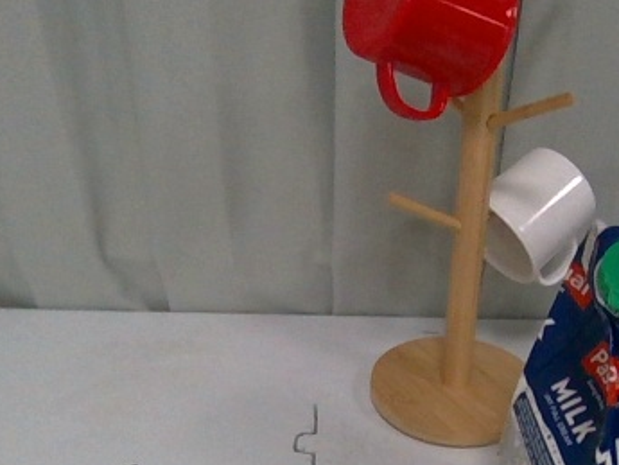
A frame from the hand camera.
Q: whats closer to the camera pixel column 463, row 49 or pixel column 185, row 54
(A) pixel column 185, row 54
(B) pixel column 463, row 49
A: (B) pixel column 463, row 49
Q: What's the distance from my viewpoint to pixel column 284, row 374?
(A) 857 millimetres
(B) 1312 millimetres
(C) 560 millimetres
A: (C) 560 millimetres
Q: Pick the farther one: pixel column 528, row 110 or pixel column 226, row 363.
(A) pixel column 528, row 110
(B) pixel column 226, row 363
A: (B) pixel column 226, row 363
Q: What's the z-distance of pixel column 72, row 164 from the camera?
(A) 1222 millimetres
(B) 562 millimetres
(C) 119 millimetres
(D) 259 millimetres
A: (B) 562 millimetres
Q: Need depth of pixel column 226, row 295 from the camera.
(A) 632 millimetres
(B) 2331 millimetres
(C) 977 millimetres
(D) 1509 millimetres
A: (A) 632 millimetres
